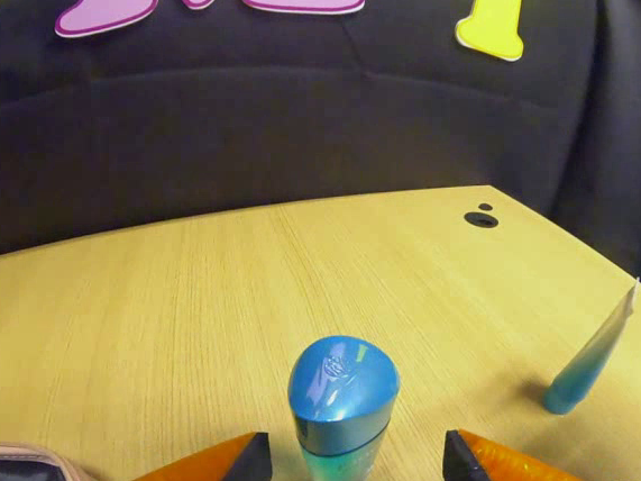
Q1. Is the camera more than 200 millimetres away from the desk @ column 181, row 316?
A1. yep

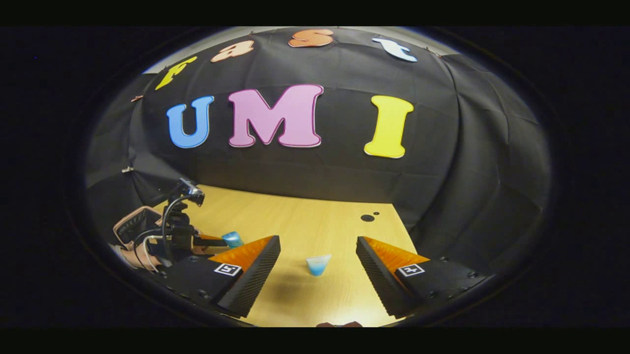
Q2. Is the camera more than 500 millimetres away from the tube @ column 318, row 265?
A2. nope

